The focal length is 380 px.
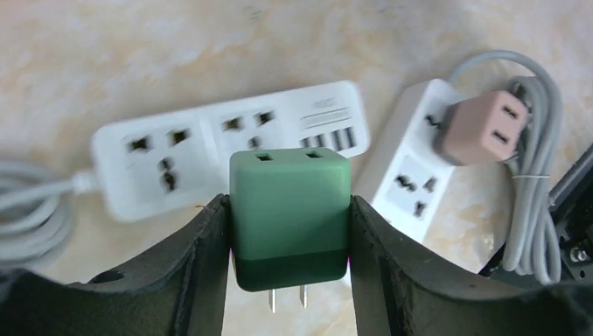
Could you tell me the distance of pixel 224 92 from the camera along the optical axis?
24.1cm

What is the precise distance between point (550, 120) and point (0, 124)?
369 millimetres

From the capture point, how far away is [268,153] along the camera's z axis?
13.6cm

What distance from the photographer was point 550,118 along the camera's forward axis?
293 mm

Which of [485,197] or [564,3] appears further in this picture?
[564,3]

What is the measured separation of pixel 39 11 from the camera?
8.03 inches

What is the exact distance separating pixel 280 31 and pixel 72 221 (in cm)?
17.3

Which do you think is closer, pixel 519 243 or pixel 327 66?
pixel 327 66

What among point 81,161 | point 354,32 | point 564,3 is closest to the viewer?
point 81,161

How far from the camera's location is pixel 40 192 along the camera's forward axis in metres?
0.175

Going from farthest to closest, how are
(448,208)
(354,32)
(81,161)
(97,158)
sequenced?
(448,208), (354,32), (81,161), (97,158)

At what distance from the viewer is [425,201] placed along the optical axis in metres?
0.260

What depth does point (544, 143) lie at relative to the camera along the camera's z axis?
295 millimetres

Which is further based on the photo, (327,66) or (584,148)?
(584,148)

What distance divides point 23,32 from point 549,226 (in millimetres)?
390

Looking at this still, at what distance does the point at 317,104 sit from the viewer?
229mm

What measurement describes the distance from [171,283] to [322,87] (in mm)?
179

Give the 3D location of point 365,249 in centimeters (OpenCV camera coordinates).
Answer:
(1.9, 2.3, 10.6)

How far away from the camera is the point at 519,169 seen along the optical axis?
0.311 m

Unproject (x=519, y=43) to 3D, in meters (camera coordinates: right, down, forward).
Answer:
(0.205, -0.114, 0.344)

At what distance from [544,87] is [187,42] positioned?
27.3 cm

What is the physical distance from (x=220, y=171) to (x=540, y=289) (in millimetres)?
176

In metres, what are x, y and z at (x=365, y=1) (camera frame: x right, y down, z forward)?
(0.052, -0.127, 0.283)
